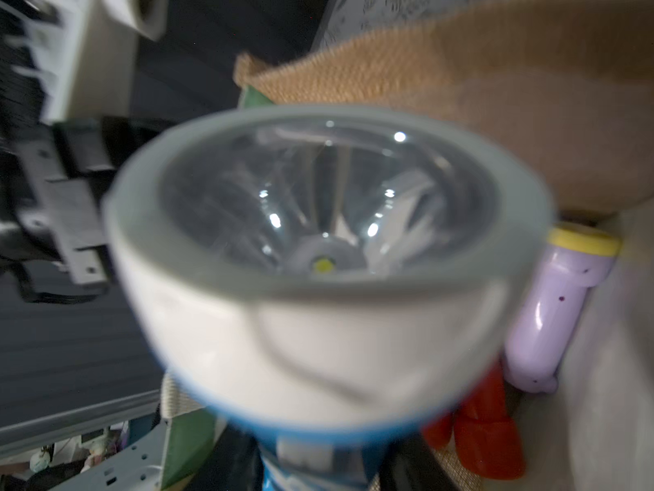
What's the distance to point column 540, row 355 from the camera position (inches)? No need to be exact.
~8 inches.
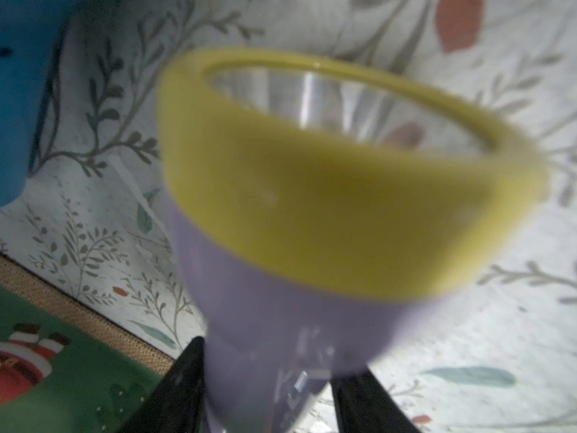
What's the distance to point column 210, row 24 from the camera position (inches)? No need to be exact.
~2 inches.
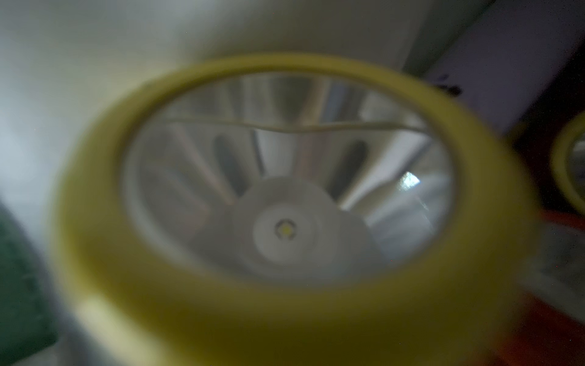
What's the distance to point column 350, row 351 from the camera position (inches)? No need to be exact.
~3 inches.
